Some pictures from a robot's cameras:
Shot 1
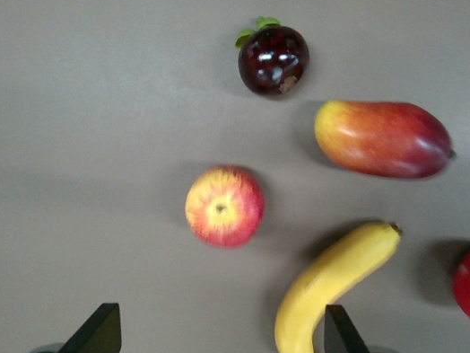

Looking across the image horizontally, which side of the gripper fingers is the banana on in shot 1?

Right

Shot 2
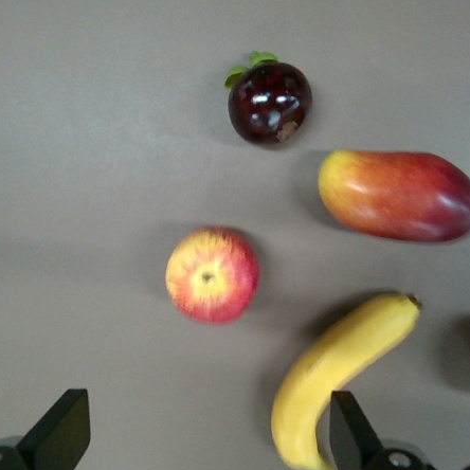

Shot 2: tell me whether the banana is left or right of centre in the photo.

Right

